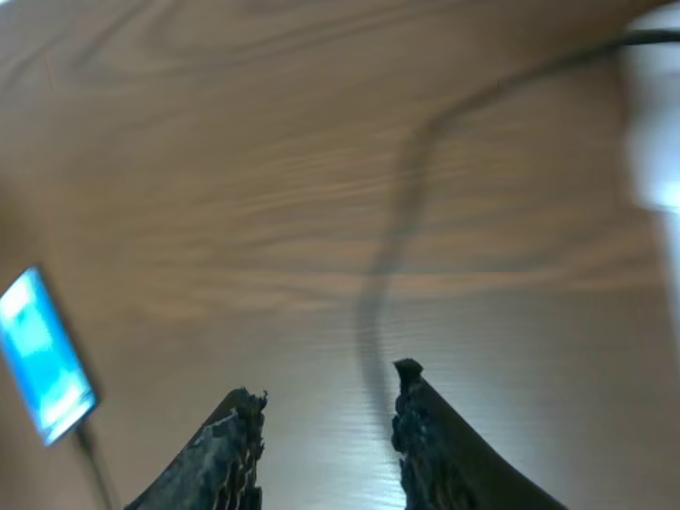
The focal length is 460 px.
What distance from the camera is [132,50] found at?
40.6 cm

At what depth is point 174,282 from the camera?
383mm

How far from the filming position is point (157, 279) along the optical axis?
390 mm

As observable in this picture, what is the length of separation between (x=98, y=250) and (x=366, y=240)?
258 mm

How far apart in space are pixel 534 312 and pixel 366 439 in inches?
5.62

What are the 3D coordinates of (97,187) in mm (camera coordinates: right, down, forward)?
(-228, -63, 416)

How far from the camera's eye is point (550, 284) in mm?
289

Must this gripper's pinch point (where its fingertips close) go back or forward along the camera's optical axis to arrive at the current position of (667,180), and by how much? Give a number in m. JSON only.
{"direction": "forward", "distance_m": 0.132}

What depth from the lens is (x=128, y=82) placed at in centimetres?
40.6

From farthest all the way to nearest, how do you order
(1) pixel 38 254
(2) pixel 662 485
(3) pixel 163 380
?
1. (1) pixel 38 254
2. (3) pixel 163 380
3. (2) pixel 662 485

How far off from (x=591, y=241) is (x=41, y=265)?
47.4cm

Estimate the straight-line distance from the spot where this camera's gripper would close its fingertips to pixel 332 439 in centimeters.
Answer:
25.8

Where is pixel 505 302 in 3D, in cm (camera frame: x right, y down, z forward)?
(10.4, 3.0, 29.7)

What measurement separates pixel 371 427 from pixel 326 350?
0.201 ft

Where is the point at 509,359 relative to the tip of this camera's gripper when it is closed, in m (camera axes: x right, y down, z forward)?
(0.112, 0.031, 0.200)

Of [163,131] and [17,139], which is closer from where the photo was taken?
[163,131]

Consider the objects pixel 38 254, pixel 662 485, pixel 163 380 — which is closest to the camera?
pixel 662 485

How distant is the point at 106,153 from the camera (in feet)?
1.35

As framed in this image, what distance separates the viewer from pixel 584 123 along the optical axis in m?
0.28

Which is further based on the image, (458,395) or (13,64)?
(13,64)

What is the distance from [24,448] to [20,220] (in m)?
0.23

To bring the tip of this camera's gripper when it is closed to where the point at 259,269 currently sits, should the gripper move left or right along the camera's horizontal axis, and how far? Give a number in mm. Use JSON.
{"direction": "left", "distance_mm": 57}

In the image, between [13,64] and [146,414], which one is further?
[13,64]

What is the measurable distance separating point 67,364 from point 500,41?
0.45m

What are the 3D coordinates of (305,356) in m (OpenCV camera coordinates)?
(-0.026, 0.075, 0.342)

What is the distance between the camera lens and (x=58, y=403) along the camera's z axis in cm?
41.6

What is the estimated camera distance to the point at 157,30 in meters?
0.40
